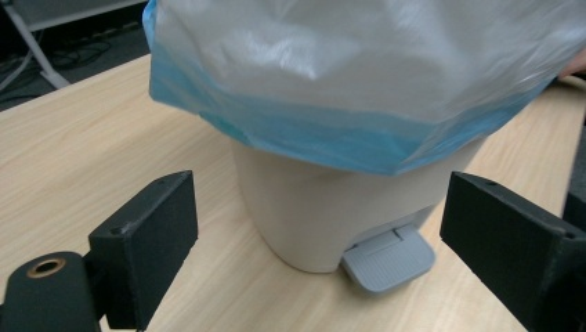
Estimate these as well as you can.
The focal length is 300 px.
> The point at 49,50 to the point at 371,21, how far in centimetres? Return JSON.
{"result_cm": 237.3}
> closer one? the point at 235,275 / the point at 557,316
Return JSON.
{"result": "point at 557,316"}
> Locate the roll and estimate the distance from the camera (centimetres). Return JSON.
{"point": null, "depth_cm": null}
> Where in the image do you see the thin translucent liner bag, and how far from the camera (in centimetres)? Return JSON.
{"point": [360, 62], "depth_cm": 8.9}
